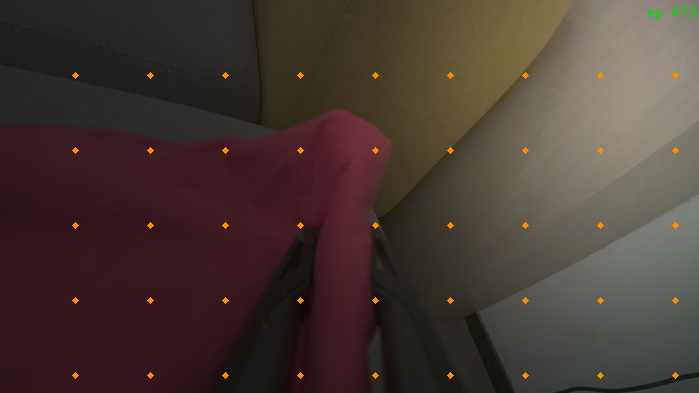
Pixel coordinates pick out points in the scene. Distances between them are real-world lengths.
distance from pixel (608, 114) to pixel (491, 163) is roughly 0.154m
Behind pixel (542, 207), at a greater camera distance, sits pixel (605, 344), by 0.108m.
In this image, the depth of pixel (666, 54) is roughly 0.337m.
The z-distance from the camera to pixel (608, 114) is 0.379m.
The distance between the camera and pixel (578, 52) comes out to 0.413m.
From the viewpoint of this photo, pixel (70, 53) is 0.309m away.
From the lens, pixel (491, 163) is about 0.495m away.
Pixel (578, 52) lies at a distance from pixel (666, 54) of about 0.095m.
